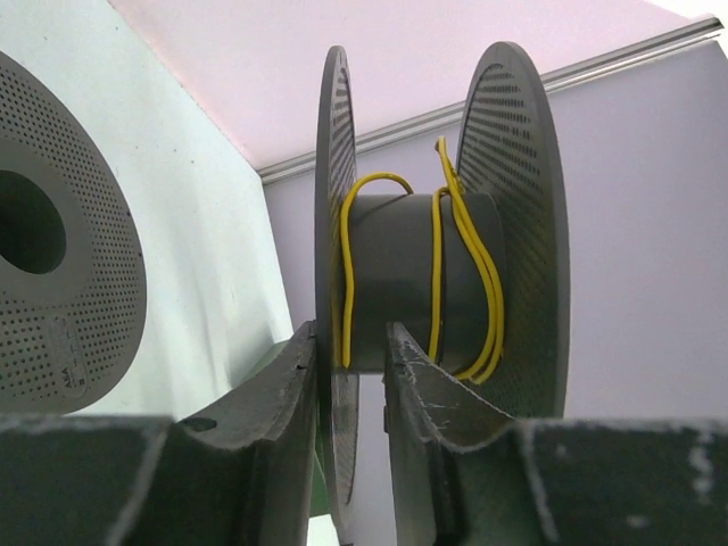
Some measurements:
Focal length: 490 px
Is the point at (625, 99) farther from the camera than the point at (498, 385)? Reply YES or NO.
YES.

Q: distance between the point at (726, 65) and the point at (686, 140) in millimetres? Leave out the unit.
173

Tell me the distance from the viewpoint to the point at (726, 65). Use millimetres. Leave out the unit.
922

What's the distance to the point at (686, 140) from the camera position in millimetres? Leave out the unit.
902

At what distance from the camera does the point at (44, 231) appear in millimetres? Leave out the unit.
272

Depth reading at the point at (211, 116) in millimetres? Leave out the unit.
824

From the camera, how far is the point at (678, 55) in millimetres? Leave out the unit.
942

